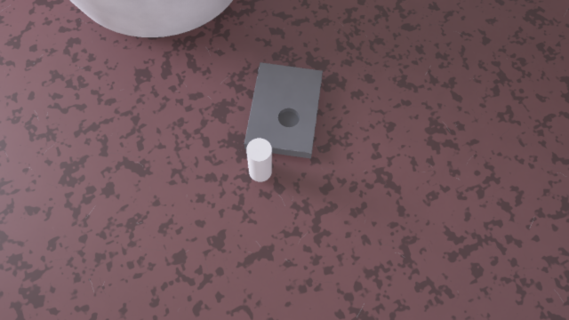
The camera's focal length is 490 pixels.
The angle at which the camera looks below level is 68 deg.
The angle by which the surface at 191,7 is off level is 78 deg.
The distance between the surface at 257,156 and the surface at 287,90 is 3.9 inches.
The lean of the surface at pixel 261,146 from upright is 90 deg.
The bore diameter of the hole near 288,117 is 0.8 inches.
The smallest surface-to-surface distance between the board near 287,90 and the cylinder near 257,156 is 0.4 inches.
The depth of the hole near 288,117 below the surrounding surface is 0.3 inches.
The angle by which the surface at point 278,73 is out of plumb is 90 deg.
